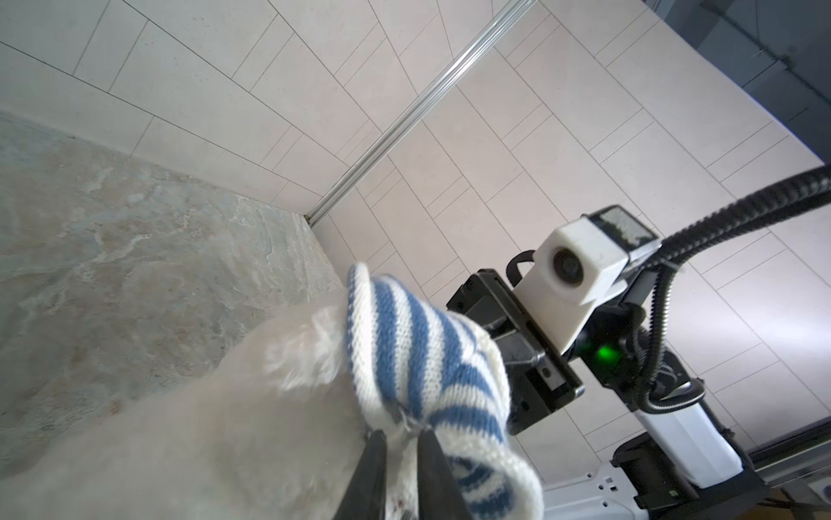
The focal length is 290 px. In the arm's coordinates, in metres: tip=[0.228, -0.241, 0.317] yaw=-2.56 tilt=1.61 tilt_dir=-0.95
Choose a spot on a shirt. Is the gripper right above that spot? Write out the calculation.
Shirt: at (427, 355)
Spot straight below the gripper: (398, 445)
Error right in the picture ≈ -0.011 m, after correcting for the viewing angle (in raw pixels, the point is right of the landing spot)
Error up in the picture ≈ 0.013 m
Picture right, in the arm's axes = (cos(yaw), sin(yaw)) = (cos(-2.56), sin(-2.56)) = (-0.836, -0.549)
Picture up, in the arm's axes = (-sin(yaw), cos(yaw)) = (0.549, -0.836)
Move = error right * picture right + error up * picture up = -0.011 * (-0.836, -0.549) + 0.013 * (0.549, -0.836) = (0.016, -0.005) m
Goal = tip + move = (0.228, -0.241) + (0.016, -0.005) = (0.244, -0.246) m
Length of the move = sqrt(0.016^2 + (-0.005)^2) = 0.017 m
Lined up (within 0.02 m)? 0.017 < 0.02, so yes
